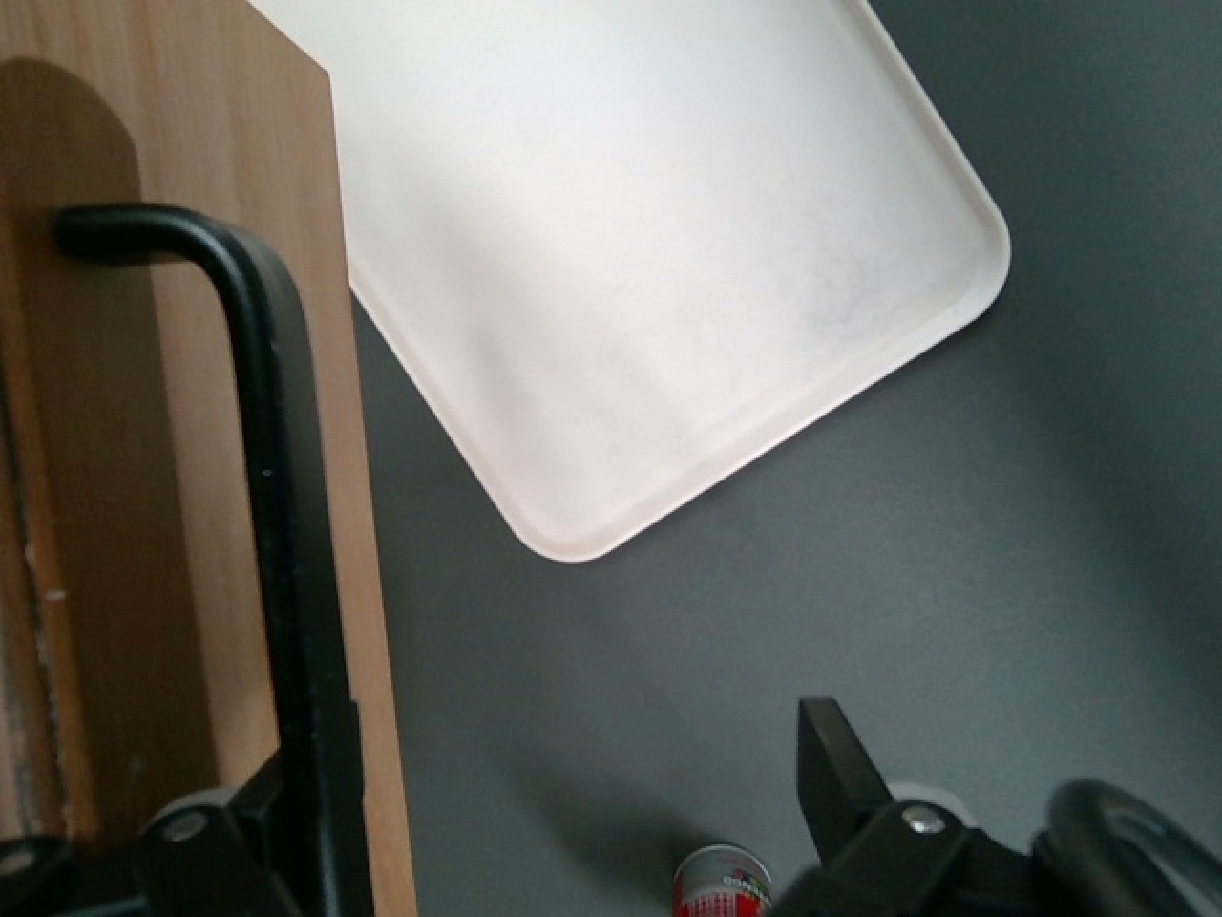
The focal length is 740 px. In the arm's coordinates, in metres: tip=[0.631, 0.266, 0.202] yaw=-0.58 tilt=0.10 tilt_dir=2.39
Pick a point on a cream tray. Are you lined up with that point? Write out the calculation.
Cream tray: at (650, 251)
Going straight down, the gripper lands at: (644, 516)
Gap right in the image ~ 0.006 m
Gap up in the image ~ 0.129 m
Image right, in the arm's axes = (cos(yaw), sin(yaw)) = (cos(-0.58), sin(-0.58)) = (0.836, -0.548)
Image up, in the arm's axes = (-sin(yaw), cos(yaw)) = (0.548, 0.836)
Move = gap right * image right + gap up * image up = 0.006 * (0.836, -0.548) + 0.129 * (0.548, 0.836) = (0.076, 0.105) m
Target = tip + move = (0.631, 0.266) + (0.076, 0.105) = (0.707, 0.371) m
Length of the move = sqrt(0.076**2 + 0.105**2) = 0.130 m
Lined up (within 0.02 m)? 0.130 >= 0.02, so no
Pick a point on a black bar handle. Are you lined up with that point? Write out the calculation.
Black bar handle: at (287, 497)
Going straight down, the gripper lands at: (644, 516)
Gap right in the image ~ -0.033 m
Gap up in the image ~ 0.054 m
Image right, in the arm's axes = (cos(yaw), sin(yaw)) = (cos(-0.58), sin(-0.58)) = (0.836, -0.548)
Image up, in the arm's axes = (-sin(yaw), cos(yaw)) = (0.548, 0.836)
Move = gap right * image right + gap up * image up = -0.033 * (0.836, -0.548) + 0.054 * (0.548, 0.836) = (0.002, 0.063) m
Target = tip + move = (0.631, 0.266) + (0.002, 0.063) = (0.633, 0.329) m
Length of the move = sqrt(0.002**2 + 0.063**2) = 0.063 m
Lined up (within 0.02 m)? 0.063 >= 0.02, so no
